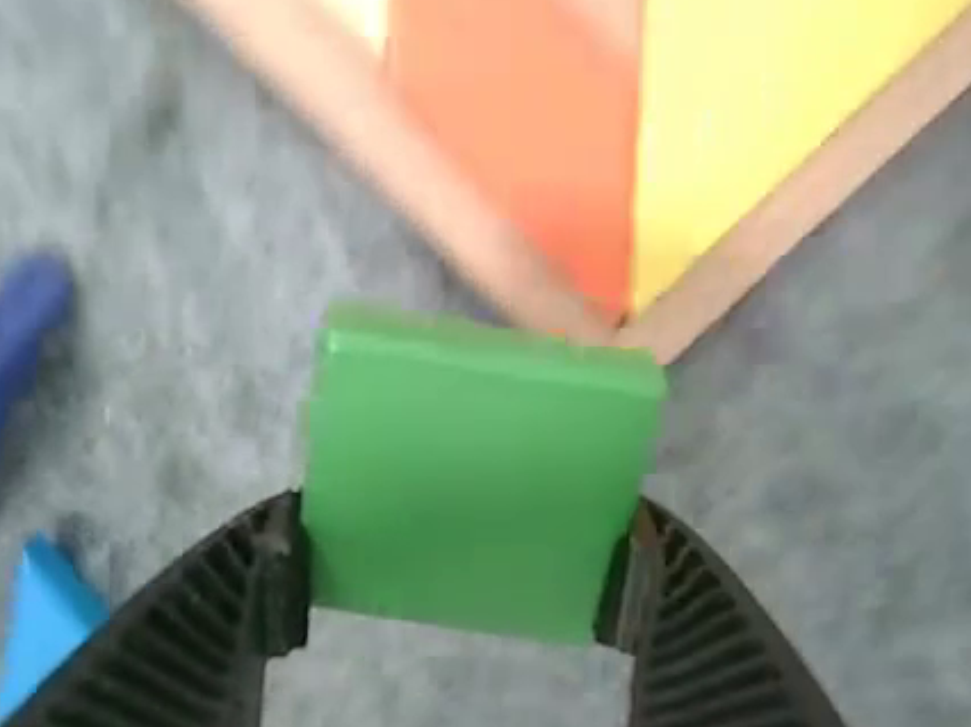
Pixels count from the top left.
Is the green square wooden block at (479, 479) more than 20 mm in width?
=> yes
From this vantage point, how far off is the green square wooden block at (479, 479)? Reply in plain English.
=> The camera is separated from the green square wooden block at (479, 479) by 11.7 cm.
